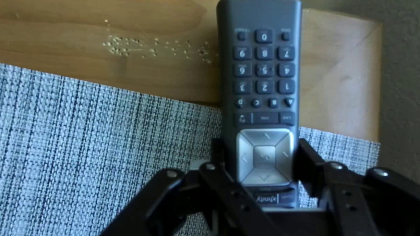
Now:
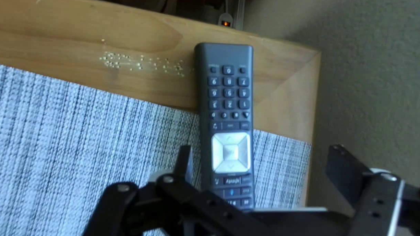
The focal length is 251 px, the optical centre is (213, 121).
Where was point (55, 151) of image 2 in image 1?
[50, 167]
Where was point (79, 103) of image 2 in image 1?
[79, 103]
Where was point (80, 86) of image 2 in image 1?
[79, 81]
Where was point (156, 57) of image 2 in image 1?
[175, 39]
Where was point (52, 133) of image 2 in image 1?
[45, 144]
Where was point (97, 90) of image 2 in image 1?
[101, 86]
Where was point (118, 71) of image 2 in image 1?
[127, 59]
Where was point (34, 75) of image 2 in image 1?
[20, 69]
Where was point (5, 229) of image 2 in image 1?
out of view
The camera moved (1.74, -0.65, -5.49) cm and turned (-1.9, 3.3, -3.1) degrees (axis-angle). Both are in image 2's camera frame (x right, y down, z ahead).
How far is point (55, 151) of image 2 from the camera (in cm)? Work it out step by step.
Same point in image 1: (50, 167)
Lens distortion: small
With the camera's turn undone = (50, 167) rotated by (1.9, -3.3, 3.1) degrees = (27, 151)
Parallax in x = 27 - 55 = -28 px
Pixels from centre = 27 - 213 = -186 px
Depth = (focal length * move right - pixels from centre * move ahead) / parallax = (251 * 1.74 - (-186) * (-5.49)) / (-28) = (436.74 - 1021.14) / (-28) = -584.4 / (-28) = 20.9 cm
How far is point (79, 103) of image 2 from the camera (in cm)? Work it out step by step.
Same point in image 1: (79, 103)
Lens distortion: small
With the camera's turn undone = (79, 103) rotated by (1.9, -3.3, 3.1) degrees = (61, 86)
Parallax in x = 61 - 79 = -18 px
Pixels from centre = 61 - 213 = -152 px
Depth = (focal length * move right - pixels from centre * move ahead) / parallax = (251 * 1.74 - (-152) * (-5.49)) / (-18) = (436.74 - 834.48) / (-18) = -397.74 / (-18) = 22.1 cm
